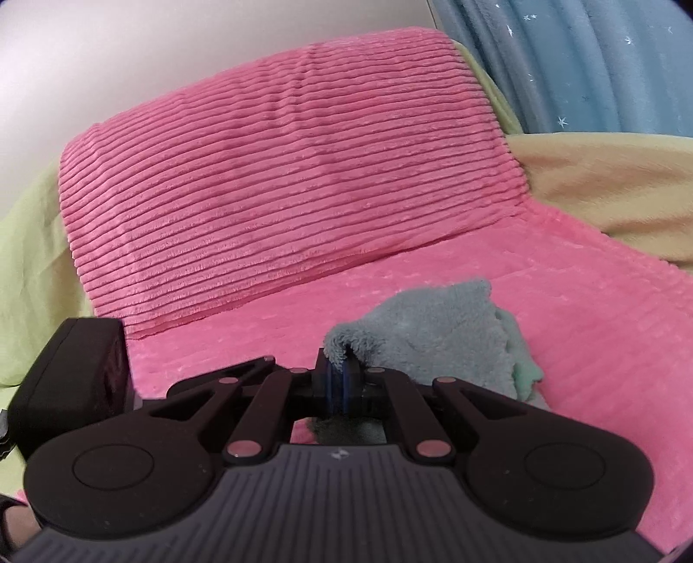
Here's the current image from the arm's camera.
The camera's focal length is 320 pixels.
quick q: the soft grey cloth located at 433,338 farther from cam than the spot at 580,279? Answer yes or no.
No
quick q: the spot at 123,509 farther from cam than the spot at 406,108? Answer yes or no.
No
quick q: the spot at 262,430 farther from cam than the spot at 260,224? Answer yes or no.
No
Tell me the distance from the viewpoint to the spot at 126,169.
0.445m
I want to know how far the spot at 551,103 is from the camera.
0.508m
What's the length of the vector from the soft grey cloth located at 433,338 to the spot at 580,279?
0.280m
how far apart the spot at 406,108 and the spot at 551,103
0.341m
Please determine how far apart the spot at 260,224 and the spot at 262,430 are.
0.466m
